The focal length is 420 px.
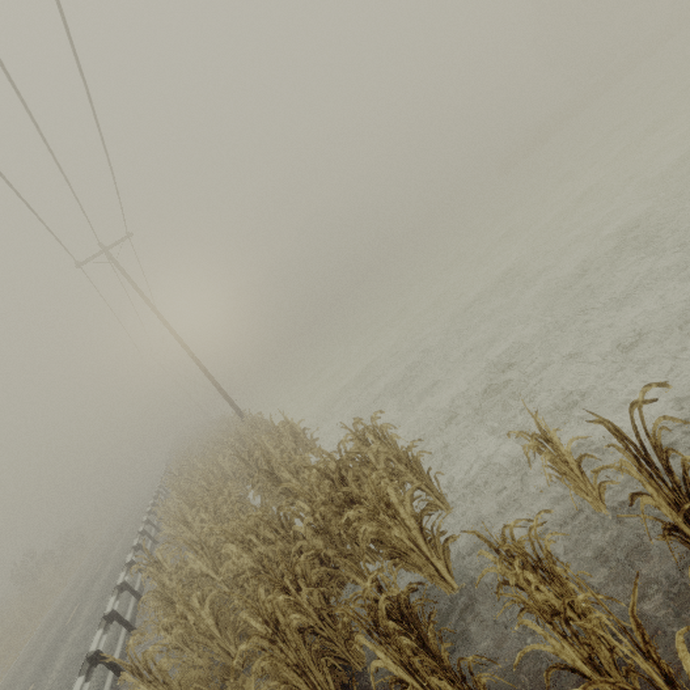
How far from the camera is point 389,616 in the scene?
4111 millimetres

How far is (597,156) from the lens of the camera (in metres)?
22.2

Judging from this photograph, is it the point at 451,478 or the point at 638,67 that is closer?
the point at 451,478

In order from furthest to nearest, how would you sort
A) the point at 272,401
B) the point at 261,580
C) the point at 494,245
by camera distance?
the point at 272,401 > the point at 494,245 > the point at 261,580

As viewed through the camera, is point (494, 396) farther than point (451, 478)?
Yes

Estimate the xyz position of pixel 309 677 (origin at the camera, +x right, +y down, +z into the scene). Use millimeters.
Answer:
(-373, 3695, 4781)

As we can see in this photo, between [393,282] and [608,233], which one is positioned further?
[393,282]

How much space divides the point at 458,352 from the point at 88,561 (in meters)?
31.2

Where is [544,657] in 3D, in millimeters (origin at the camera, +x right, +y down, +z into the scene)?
(1857, 2897, 3831)

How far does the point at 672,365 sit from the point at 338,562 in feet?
18.5

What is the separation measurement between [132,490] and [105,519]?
25.4 feet

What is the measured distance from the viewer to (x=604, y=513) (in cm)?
453

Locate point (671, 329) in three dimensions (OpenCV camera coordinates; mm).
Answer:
(5115, -250, 6223)

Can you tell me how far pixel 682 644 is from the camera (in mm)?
1853

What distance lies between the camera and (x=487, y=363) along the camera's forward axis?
10101 millimetres

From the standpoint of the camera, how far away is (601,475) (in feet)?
16.4

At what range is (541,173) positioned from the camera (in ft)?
106

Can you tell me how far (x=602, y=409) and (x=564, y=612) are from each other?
4.02 metres

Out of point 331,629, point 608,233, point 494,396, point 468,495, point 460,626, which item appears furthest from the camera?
point 608,233

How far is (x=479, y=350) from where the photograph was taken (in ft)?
36.5
